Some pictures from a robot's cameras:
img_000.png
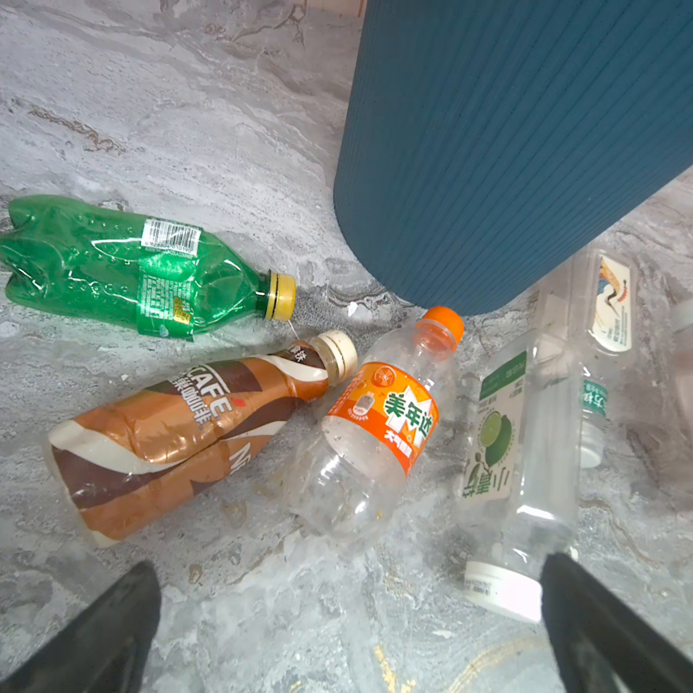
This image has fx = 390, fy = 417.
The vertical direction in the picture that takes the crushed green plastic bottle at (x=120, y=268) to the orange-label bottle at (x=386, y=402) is down.
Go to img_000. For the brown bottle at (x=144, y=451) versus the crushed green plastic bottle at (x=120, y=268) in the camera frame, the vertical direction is down.
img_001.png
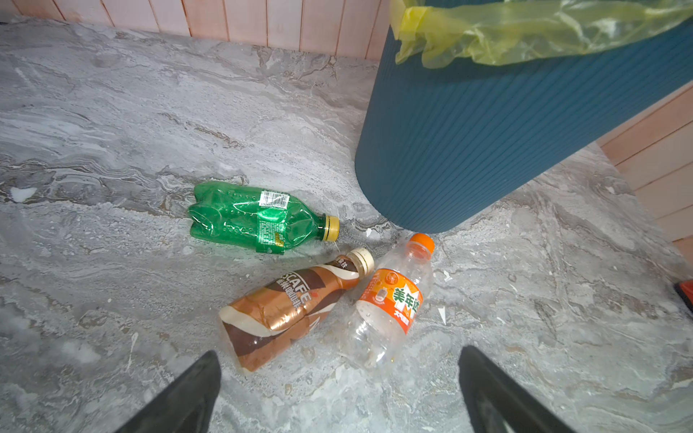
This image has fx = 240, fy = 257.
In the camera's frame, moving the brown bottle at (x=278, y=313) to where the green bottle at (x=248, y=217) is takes 4.5 centimetres to the left, 7.7 centimetres up and 5.5 centimetres forward.
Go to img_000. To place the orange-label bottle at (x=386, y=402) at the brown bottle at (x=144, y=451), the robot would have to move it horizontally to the left in the image.
